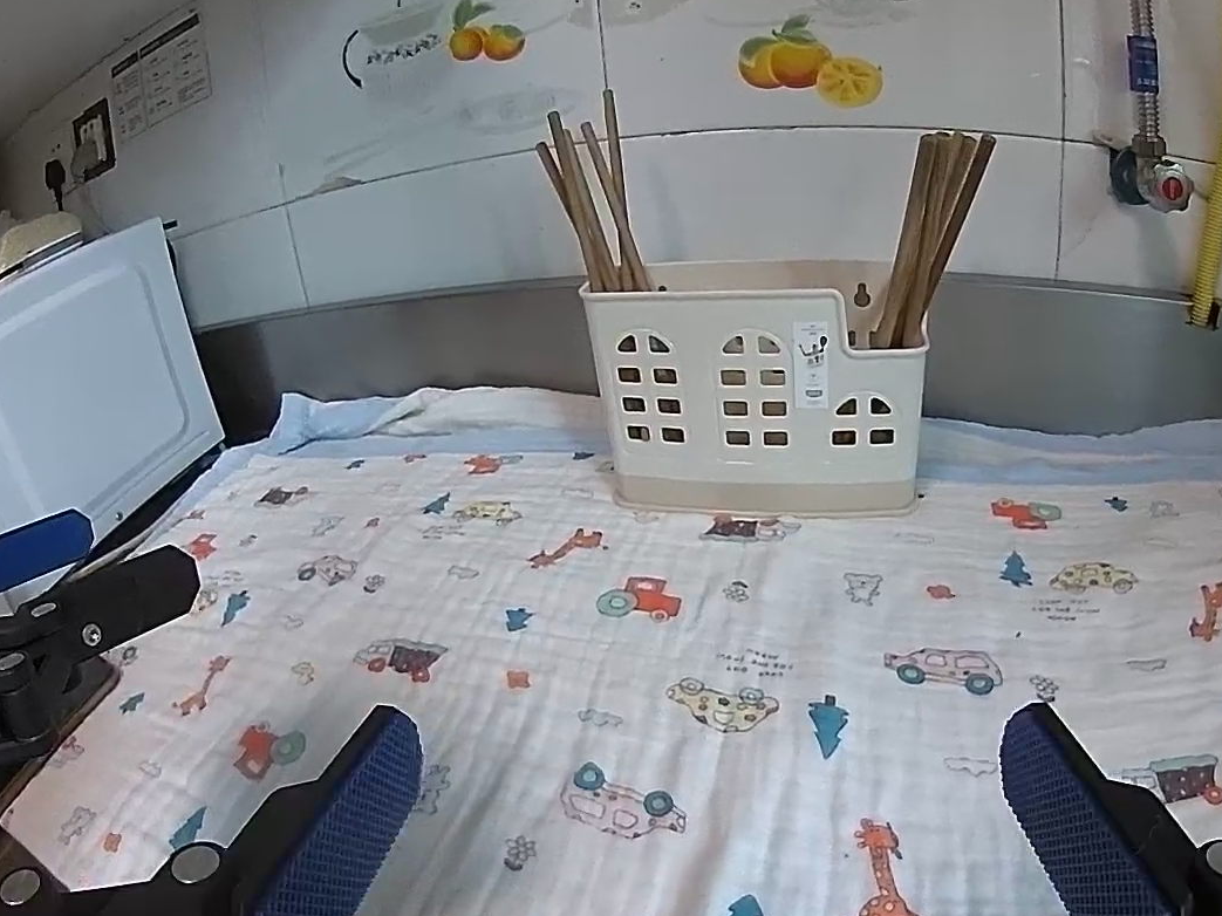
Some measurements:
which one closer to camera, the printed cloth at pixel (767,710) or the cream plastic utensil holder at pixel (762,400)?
The printed cloth
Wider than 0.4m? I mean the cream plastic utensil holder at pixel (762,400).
No
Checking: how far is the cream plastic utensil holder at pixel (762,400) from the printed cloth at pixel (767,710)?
Around 6.9in
